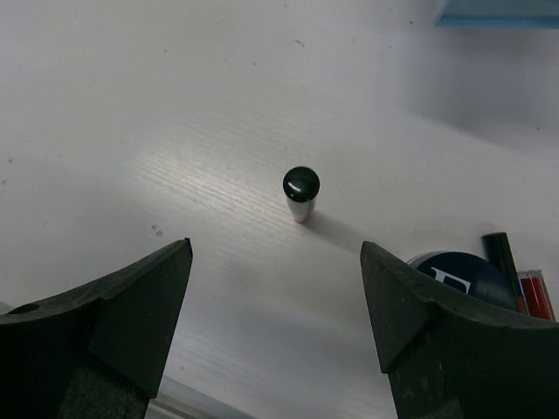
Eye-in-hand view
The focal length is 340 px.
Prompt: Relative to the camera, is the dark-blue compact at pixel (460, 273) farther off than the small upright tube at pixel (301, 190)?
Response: yes

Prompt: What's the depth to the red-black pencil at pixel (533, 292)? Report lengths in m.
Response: approximately 0.207 m

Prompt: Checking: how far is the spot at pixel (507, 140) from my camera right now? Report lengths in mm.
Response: approximately 224 mm

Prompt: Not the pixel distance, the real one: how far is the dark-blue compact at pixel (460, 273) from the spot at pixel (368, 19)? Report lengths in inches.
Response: approximately 7.1 in

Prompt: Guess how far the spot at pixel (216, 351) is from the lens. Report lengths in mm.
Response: approximately 216 mm

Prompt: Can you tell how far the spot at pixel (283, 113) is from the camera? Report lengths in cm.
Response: approximately 23.3 cm

